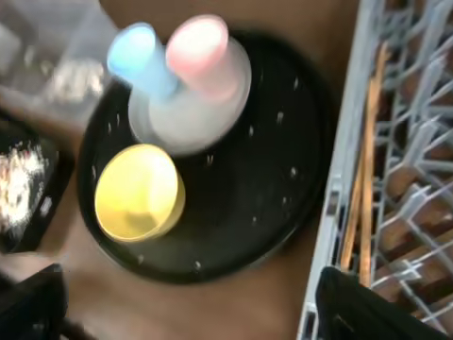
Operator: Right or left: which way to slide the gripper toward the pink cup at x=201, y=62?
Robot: right
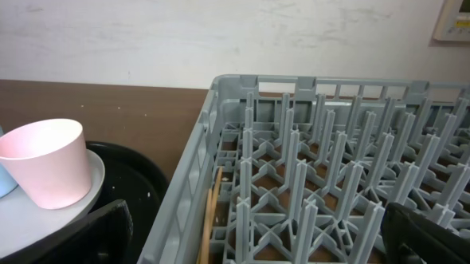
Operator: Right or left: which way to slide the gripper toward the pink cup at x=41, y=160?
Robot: left
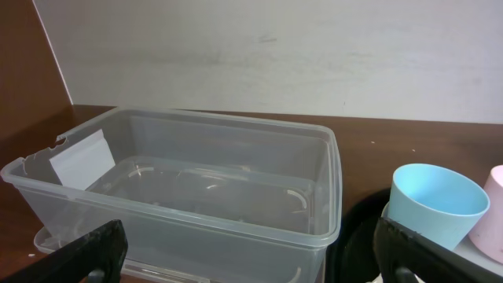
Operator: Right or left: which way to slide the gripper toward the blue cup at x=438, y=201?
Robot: right
